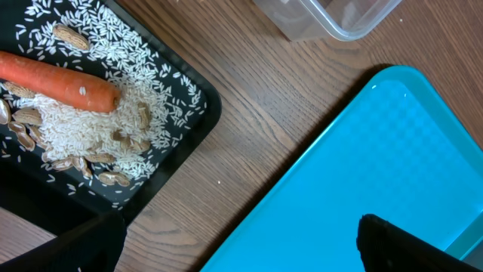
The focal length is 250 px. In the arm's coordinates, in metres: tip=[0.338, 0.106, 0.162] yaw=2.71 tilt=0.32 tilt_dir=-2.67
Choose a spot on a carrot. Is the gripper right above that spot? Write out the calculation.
Carrot: pixel (61, 83)
Going straight down, the gripper lands at: (209, 135)
Offset right in the image ≈ -0.120 m
Offset up in the image ≈ 0.053 m
Image right, in the arm's axes = (cos(yaw), sin(yaw)) = (cos(2.71), sin(2.71)) = (-0.908, 0.418)
Image up, in the arm's axes = (-sin(yaw), cos(yaw)) = (-0.418, -0.908)
Move = offset right × image right + offset up × image up = -0.120 × (-0.908, 0.418) + 0.053 × (-0.418, -0.908) = (0.087, -0.098) m
Goal = tip + move = (0.338, 0.106) + (0.087, -0.098) = (0.425, 0.008) m
Distance to move = √(0.087² + (-0.098)²) = 0.131 m
Lined up (within 0.02 m)? 0.131 ≥ 0.02, so no
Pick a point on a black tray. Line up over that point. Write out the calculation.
Black tray: pixel (56, 211)
Going straight down, the gripper lands at: (209, 135)
Offset right in the image ≈ -0.144 m
Offset up in the image ≈ -0.064 m
Image right, in the arm's axes = (cos(yaw), sin(yaw)) = (cos(2.71), sin(2.71)) = (-0.908, 0.418)
Image up, in the arm's axes = (-sin(yaw), cos(yaw)) = (-0.418, -0.908)
Move = offset right × image right + offset up × image up = -0.144 × (-0.908, 0.418) + (-0.064) × (-0.418, -0.908) = (0.158, -0.002) m
Goal = tip + move = (0.338, 0.106) + (0.158, -0.002) = (0.496, 0.104) m
Distance to move = √(0.158² + (-0.002)²) = 0.158 m
Lined up before moving (within 0.02 m)? 0.158 ≥ 0.02, so no
